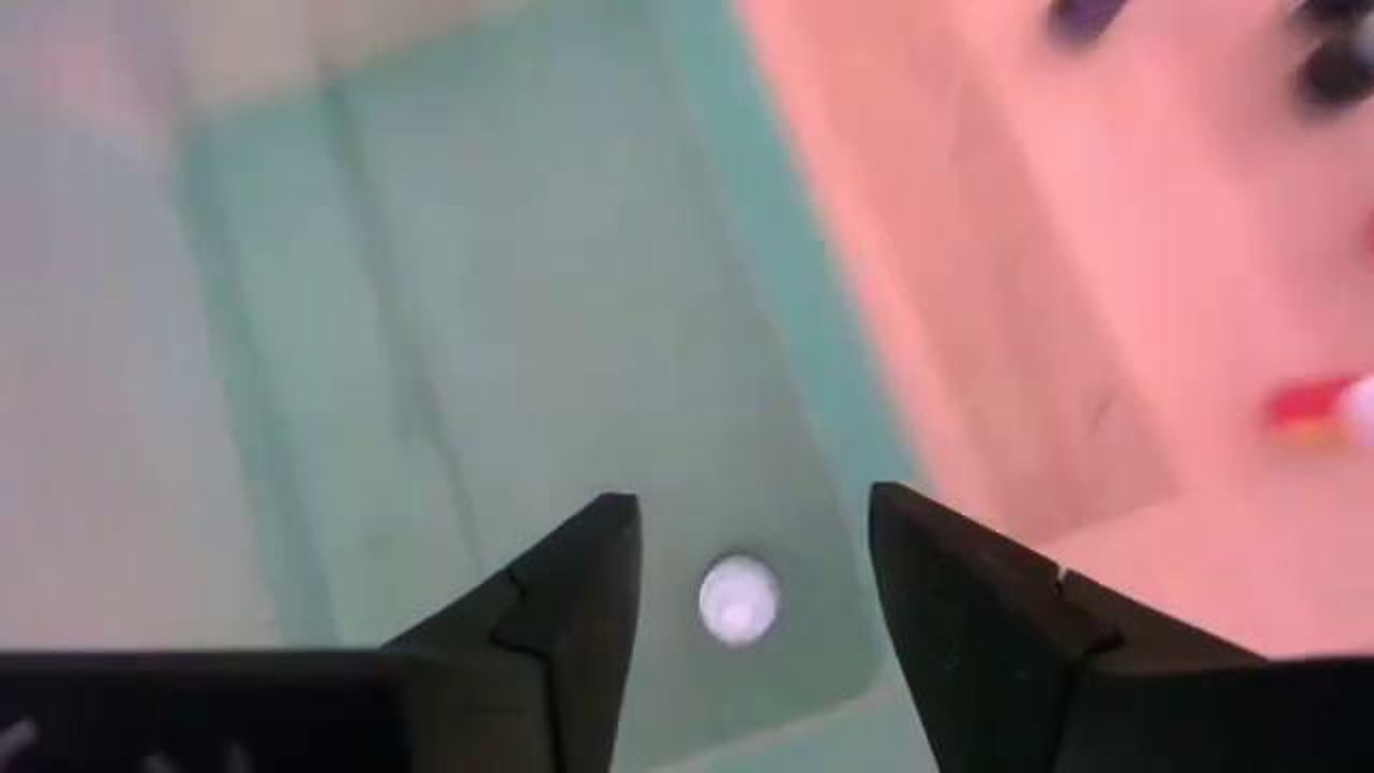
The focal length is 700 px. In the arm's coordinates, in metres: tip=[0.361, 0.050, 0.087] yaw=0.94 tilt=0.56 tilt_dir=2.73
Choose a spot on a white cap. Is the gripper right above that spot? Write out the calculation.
White cap: pixel (737, 598)
Spot straight below the gripper: (770, 513)
Error right in the picture ≈ -0.007 m
Error up in the picture ≈ -0.020 m
Picture right, in the arm's axes = (cos(yaw), sin(yaw)) = (cos(0.94), sin(0.94)) = (0.590, 0.808)
Picture up, in the arm's axes = (-sin(yaw), cos(yaw)) = (-0.808, 0.590)
Move = error right · picture right + error up · picture up = -0.007 · (0.590, 0.808) + (-0.020) · (-0.808, 0.590) = (0.012, -0.017) m
Goal = tip + move = (0.361, 0.050) + (0.012, -0.017) = (0.373, 0.033) m
Length of the move = √(0.012² + (-0.017)²) = 0.021 m
Lined up (within 0.02 m)? 0.021 ≥ 0.02, so no
